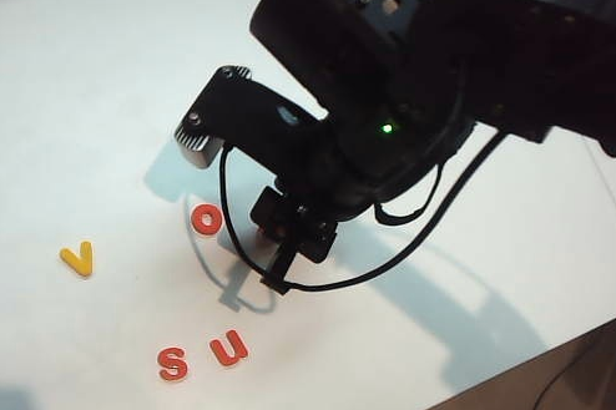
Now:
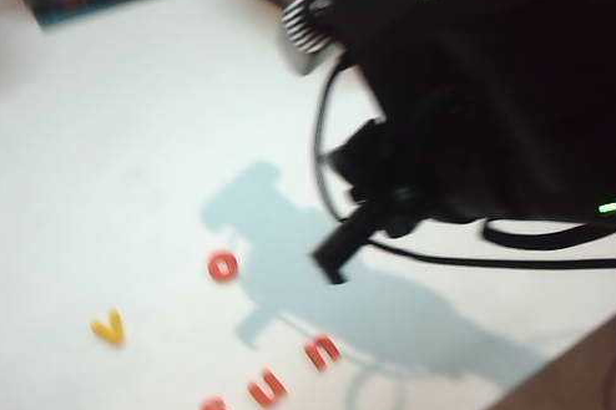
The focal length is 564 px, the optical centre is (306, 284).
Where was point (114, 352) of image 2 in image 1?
[80, 283]
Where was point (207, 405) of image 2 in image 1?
[167, 354]
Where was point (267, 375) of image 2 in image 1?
[232, 336]
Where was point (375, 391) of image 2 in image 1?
[333, 370]
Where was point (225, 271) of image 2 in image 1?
[208, 224]
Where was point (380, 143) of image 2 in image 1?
moved
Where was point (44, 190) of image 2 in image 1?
[35, 102]
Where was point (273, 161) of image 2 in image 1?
hidden
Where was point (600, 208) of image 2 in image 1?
moved
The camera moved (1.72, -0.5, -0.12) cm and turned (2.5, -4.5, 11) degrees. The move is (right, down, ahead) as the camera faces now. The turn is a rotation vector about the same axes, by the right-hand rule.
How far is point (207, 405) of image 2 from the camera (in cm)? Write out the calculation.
Match in image 1: (167, 354)
Lens distortion: small
Without the rotation = (167, 354) rotated by (-2.5, 4.5, -11) degrees = (230, 399)
Shift in x = 230 - 207 = 23 px
Pixels from centre = 230 - 306 = -76 px
Depth = (focal length * move right - pixels from centre * move ahead) / shift = (564 * 1.72 - (-76) * (-0.12)) / 23 = (970.08 - 9.12) / 23 = 960.96 / 23 = 41.8 cm
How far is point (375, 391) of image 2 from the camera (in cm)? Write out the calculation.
Match in image 1: (333, 370)
Lens distortion: small
Without the rotation = (333, 370) rotated by (-2.5, 4.5, -11) degrees = (396, 385)
Shift in x = 396 - 375 = 21 px
Pixels from centre = 396 - 306 = 90 px
Depth = (focal length * move right - pixels from centre * move ahead) / shift = (564 * 1.72 - 90 * (-0.12)) / 21 = (970.08 - (-10.8)) / 21 = 980.88 / 21 = 46.7 cm
